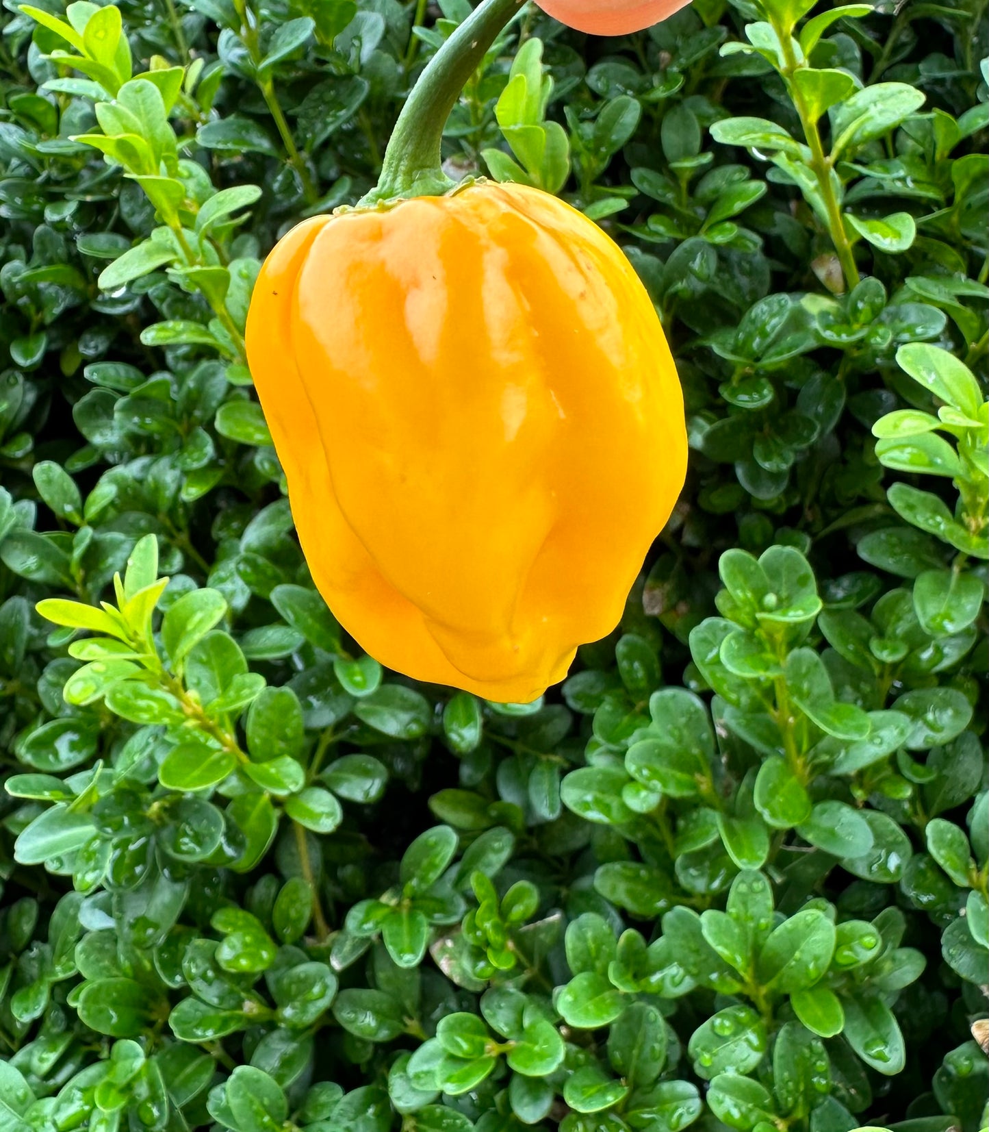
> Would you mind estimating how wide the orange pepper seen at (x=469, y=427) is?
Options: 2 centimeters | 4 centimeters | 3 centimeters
4 centimeters
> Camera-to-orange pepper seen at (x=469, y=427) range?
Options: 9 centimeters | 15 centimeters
15 centimeters
